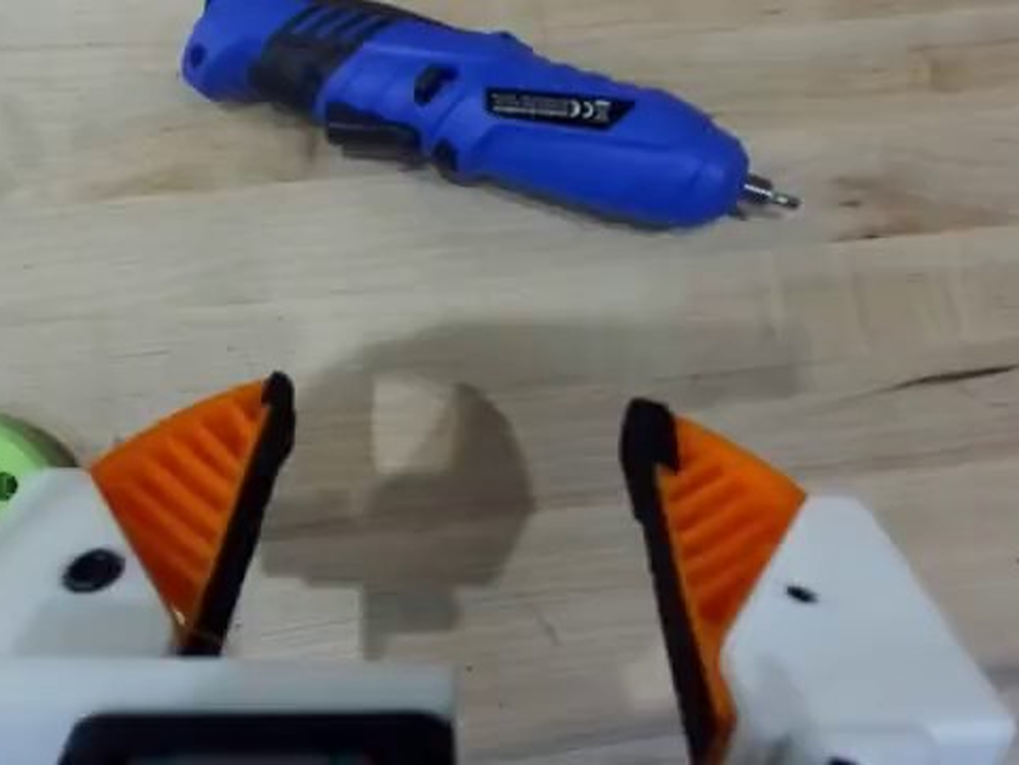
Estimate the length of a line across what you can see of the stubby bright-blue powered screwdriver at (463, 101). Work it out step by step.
True span ≈ 20.1 cm
Edges: (191, 34), (749, 172)
Span in pixels = √((749 − 191)² + (172 − 34)²) = 575 px
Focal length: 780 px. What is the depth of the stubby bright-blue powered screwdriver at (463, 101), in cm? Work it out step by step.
Distance = focal length × true span / span in pixels = 780 × 20.1 / 575 = 27.3 cm
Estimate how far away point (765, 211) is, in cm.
30.8
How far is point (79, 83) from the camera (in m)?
0.303
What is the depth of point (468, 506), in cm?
29.4
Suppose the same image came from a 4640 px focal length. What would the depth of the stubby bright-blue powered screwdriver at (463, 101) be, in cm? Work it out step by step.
Distance = focal length × true span / span in pixels = 4640 × 20.1 / 575 = 162.2 cm
